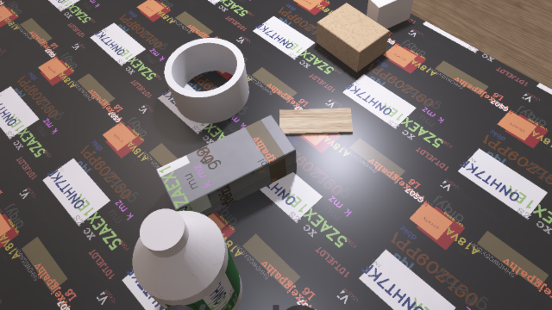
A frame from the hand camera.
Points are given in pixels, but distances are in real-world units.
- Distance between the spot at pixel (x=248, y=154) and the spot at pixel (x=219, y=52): 0.160 m
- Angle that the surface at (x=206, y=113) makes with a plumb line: 0°
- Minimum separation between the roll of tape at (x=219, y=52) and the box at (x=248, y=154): 0.051 m
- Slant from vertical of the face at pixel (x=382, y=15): 0°
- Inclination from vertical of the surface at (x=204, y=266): 37°
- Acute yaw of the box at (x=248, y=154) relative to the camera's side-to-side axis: 29°
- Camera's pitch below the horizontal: 57°
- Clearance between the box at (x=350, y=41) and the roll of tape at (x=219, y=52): 0.108 m
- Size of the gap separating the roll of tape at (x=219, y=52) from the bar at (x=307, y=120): 0.044 m
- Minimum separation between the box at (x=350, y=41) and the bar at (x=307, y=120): 0.059 m
